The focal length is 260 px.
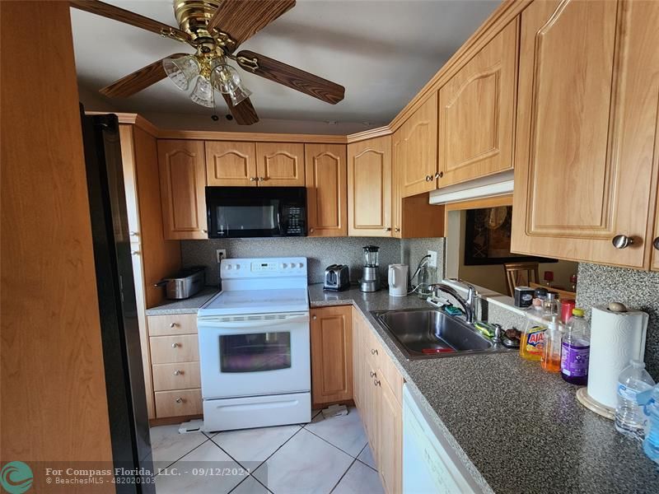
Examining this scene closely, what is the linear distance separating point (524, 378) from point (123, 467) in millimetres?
1310

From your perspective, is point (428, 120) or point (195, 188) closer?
point (428, 120)

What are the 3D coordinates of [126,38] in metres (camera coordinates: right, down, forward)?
(-1.02, -1.05, 1.32)

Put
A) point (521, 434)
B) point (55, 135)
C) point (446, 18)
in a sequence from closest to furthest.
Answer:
point (55, 135) < point (521, 434) < point (446, 18)

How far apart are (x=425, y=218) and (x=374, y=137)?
29.3 inches

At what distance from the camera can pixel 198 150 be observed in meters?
2.02

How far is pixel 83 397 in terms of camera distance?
55cm

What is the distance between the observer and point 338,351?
2008 millimetres

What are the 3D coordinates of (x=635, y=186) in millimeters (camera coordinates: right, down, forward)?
(613, -121, 529)

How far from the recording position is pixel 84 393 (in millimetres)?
551

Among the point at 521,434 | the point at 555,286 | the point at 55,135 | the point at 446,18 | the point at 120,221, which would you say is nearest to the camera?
the point at 55,135

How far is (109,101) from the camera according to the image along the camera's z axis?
2.01 metres

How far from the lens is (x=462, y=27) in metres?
1.26

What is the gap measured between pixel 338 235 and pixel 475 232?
1044mm

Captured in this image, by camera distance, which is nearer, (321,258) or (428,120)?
(428,120)

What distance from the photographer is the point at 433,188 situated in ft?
4.43

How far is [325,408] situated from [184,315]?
50.5 inches

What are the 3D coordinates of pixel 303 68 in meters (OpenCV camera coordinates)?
(-0.16, -1.09, 1.61)

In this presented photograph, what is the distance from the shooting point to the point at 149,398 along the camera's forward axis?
1.88 m

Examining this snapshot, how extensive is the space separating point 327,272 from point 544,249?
5.26 feet

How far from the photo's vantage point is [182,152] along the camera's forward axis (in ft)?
6.60

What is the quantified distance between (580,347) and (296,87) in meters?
1.51

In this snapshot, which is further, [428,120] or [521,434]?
[428,120]
